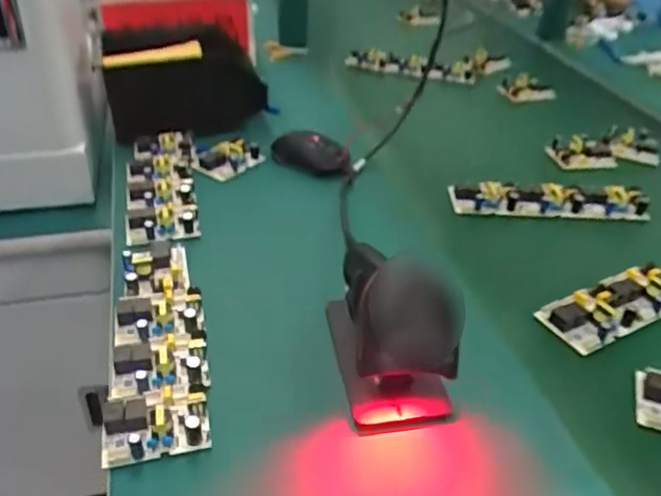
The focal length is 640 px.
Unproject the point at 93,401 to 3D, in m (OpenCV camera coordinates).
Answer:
(-0.380, 0.245, 1.015)

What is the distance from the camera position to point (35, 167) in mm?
796

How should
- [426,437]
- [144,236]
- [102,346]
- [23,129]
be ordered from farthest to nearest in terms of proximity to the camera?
[102,346] > [23,129] > [144,236] > [426,437]

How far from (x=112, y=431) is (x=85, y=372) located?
1.764 ft

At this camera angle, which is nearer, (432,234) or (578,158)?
(432,234)

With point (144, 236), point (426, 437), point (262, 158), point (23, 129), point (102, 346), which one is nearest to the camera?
point (426, 437)

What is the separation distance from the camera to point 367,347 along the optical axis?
0.47 metres

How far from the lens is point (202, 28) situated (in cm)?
96.4

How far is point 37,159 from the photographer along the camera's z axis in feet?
2.61

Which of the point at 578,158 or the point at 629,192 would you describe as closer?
the point at 629,192

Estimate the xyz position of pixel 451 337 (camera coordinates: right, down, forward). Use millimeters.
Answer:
(84, 63, 445)

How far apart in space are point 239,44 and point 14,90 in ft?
1.24

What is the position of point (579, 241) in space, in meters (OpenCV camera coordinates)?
(0.315, -0.008, 0.809)

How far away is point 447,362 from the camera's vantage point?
17.99 inches

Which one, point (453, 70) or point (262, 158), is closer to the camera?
point (262, 158)

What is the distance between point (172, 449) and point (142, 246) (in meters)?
0.27

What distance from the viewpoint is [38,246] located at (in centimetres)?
84.7

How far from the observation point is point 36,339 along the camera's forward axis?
0.94 metres

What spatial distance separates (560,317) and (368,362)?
0.23 meters

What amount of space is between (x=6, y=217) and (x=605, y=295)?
2.378 feet

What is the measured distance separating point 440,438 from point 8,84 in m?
0.62

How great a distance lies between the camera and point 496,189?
811 mm

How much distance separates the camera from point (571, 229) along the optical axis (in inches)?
31.68
